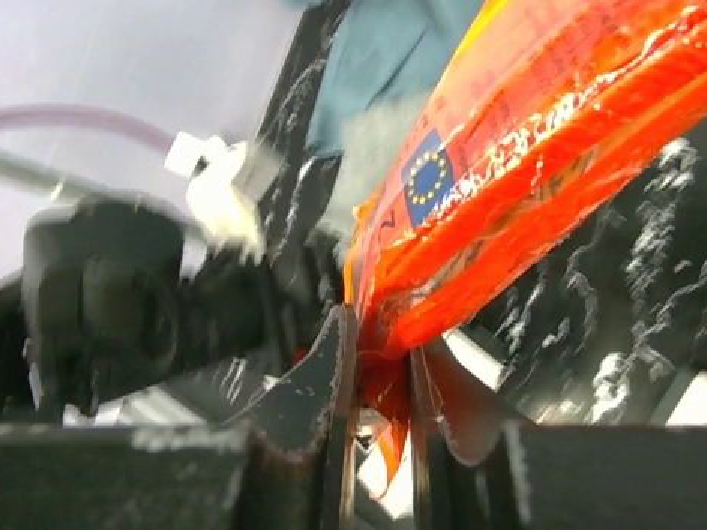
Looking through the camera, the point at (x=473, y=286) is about 9.9 cm away.
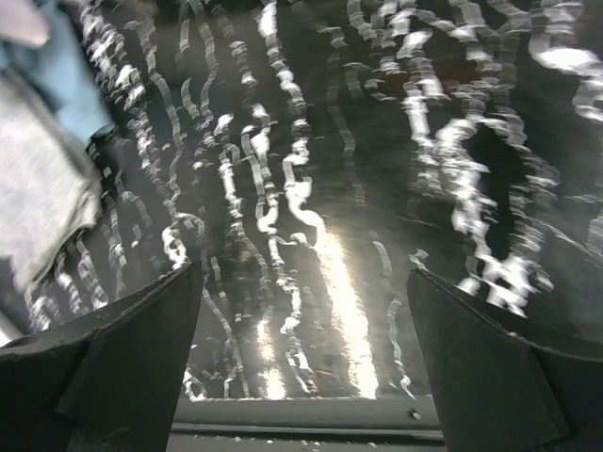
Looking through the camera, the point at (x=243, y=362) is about 39.2 cm away.
